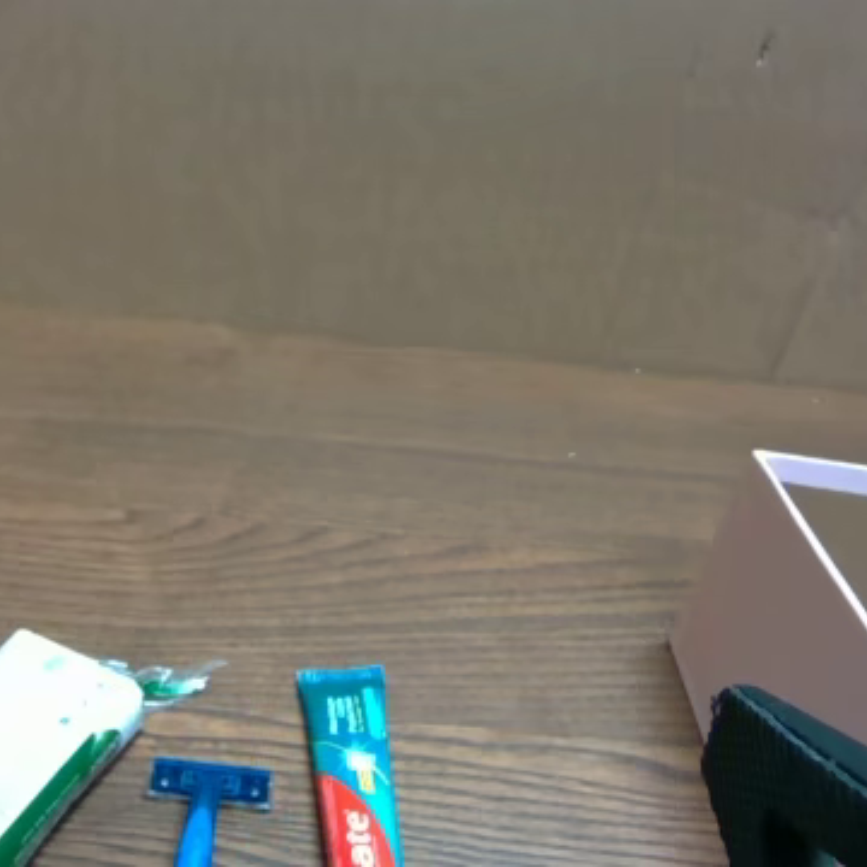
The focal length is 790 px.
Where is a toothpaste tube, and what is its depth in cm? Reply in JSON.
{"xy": [340, 694], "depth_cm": 29.9}
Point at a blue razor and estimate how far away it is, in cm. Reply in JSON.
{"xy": [208, 783], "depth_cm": 26.0}
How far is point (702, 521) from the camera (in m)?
0.447
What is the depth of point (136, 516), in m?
0.397
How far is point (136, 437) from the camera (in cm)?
46.1
